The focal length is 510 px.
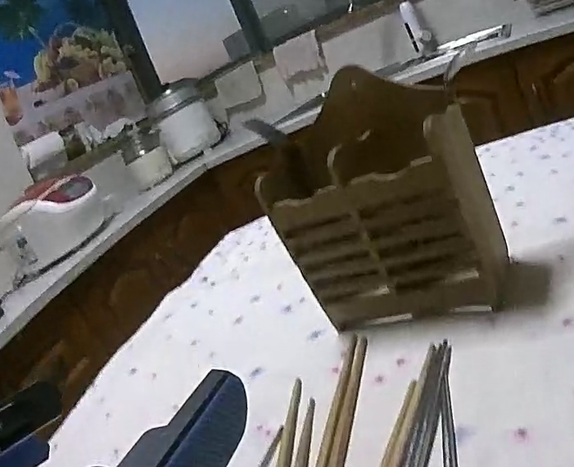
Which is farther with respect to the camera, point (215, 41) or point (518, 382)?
point (215, 41)

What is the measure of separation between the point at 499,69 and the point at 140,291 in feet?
3.838

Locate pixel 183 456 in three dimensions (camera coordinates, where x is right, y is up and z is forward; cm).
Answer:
(-2.2, -4.1, 8.9)

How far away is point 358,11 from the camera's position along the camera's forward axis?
1820 millimetres

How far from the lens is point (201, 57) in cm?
239.7

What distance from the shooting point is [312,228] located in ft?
1.201

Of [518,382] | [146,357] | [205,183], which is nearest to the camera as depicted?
[518,382]

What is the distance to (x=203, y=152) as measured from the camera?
2093 millimetres

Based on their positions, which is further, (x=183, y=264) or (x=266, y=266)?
(x=183, y=264)

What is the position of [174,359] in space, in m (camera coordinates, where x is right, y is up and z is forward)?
(-0.126, -0.130, 0.523)

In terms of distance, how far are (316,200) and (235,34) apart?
7.008 ft

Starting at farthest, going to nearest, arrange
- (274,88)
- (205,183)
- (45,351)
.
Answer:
1. (274,88)
2. (205,183)
3. (45,351)

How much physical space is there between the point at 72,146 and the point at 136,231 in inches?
30.42

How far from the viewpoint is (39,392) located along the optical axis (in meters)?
0.205

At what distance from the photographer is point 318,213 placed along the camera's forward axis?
354 mm

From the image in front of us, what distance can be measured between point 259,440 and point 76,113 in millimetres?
2174

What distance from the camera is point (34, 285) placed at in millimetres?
1302

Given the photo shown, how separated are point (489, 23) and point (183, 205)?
49.17 inches

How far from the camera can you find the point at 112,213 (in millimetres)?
1706

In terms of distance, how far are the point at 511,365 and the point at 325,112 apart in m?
0.233

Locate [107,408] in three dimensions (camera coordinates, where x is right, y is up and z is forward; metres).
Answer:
(-0.203, -0.180, 0.498)

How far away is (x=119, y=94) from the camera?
2.413m

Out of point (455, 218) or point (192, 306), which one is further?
point (192, 306)
